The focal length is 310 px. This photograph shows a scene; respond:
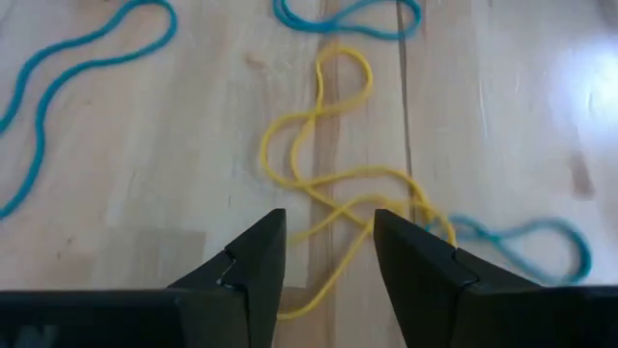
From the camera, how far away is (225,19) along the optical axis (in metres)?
0.170

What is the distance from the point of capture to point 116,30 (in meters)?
0.165

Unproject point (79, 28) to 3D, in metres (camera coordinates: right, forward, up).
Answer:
(-0.120, 0.164, 0.076)

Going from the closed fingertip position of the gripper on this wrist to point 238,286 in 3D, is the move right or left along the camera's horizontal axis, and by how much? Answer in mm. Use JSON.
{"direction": "left", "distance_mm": 23}

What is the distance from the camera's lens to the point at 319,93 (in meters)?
0.156

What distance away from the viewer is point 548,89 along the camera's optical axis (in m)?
0.162

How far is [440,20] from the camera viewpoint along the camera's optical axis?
0.573 ft

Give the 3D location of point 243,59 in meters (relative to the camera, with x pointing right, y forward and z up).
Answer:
(-0.033, 0.162, 0.058)

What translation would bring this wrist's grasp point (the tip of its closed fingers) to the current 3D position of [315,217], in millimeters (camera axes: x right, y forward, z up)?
(-7, 27, -1)

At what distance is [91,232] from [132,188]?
0.94 inches

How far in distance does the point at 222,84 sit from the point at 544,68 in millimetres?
170

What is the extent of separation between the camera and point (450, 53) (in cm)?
16.8

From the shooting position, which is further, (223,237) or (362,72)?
(362,72)

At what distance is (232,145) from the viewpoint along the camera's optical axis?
0.146 meters

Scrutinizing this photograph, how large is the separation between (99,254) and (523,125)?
0.202 meters

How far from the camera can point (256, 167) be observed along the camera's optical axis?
14.2 cm

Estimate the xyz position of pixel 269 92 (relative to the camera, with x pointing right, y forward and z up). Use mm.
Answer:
(-18, 156, 39)

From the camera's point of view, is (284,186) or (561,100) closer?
(284,186)

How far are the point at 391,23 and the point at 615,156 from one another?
12.8 centimetres

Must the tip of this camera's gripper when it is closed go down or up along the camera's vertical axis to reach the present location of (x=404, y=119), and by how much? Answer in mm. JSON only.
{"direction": "up", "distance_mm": 44}

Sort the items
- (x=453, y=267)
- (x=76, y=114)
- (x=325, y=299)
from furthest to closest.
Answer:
(x=76, y=114), (x=325, y=299), (x=453, y=267)

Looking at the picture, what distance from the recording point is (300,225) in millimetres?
135

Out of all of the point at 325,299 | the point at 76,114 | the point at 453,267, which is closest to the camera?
the point at 453,267

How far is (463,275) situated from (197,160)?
11.6 cm

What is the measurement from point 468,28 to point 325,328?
0.171 m

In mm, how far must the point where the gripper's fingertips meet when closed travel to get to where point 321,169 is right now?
40
